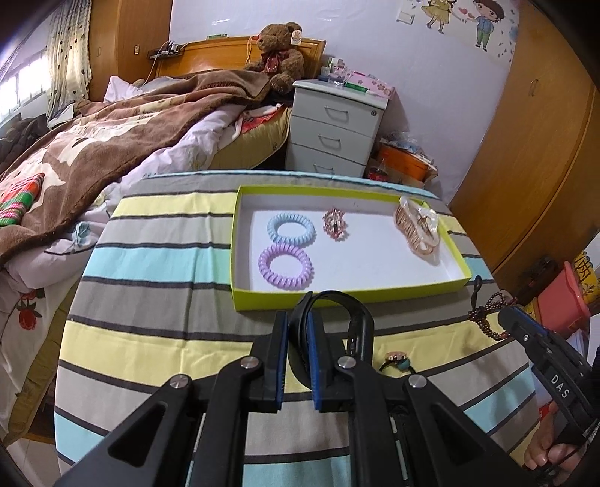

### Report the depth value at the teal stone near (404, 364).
17.5 cm

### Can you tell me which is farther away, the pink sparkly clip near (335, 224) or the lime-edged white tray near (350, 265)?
the pink sparkly clip

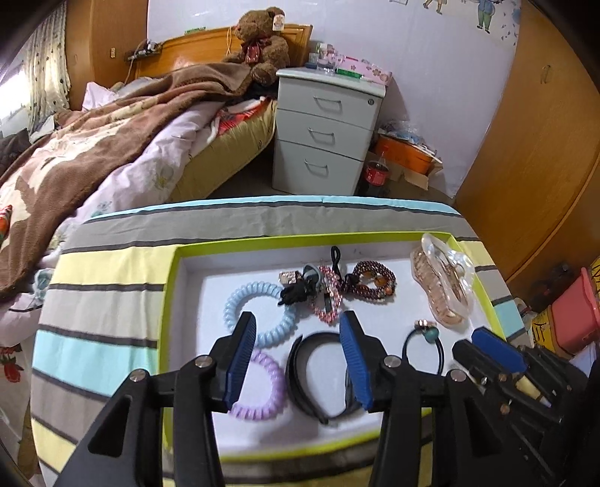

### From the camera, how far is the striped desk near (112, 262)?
18.2 cm

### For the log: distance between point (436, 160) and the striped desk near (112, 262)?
121.2 cm

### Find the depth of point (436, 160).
88.9 cm

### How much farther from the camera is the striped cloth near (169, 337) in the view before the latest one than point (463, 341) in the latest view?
4.6 cm

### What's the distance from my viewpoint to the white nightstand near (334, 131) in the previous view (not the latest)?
88.3 cm

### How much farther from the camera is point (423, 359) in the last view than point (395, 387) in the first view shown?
9.6 cm

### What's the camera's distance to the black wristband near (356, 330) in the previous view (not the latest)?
13.4 cm

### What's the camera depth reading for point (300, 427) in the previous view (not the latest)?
14.1 cm

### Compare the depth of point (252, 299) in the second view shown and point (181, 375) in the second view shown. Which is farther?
point (252, 299) in the second view shown

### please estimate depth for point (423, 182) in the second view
95.3 cm

